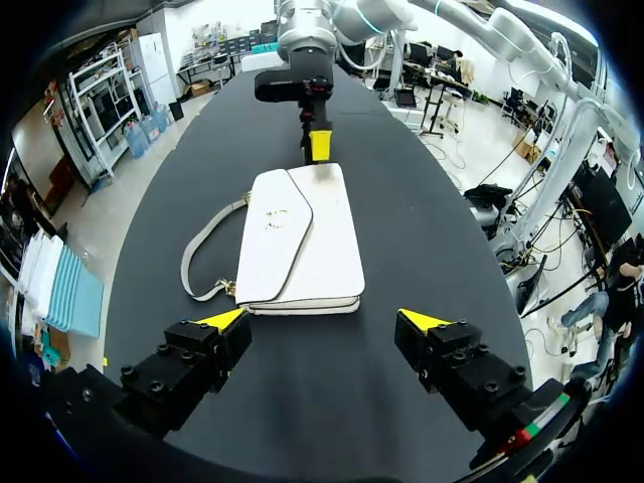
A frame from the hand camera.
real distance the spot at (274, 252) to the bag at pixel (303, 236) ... 3.7 cm
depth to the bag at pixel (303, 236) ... 24.2 cm
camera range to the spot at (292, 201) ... 27.4 cm
